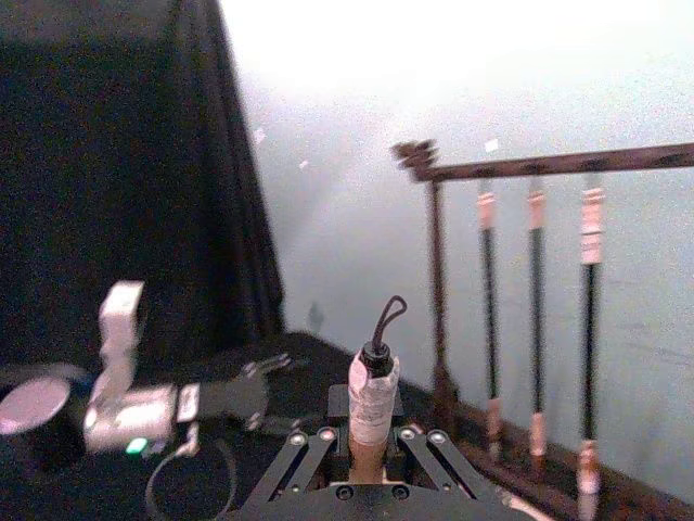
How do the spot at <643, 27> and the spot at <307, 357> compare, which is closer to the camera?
Out of the spot at <643, 27> and the spot at <307, 357>, closest to the camera is the spot at <643, 27>.
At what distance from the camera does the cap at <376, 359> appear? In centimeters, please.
The estimated depth of the cap at <376, 359> from the camera is 11.3 cm.
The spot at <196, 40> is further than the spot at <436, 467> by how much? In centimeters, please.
Relative to the camera, the spot at <196, 40> is deeper than the spot at <436, 467> by 83.1 cm.
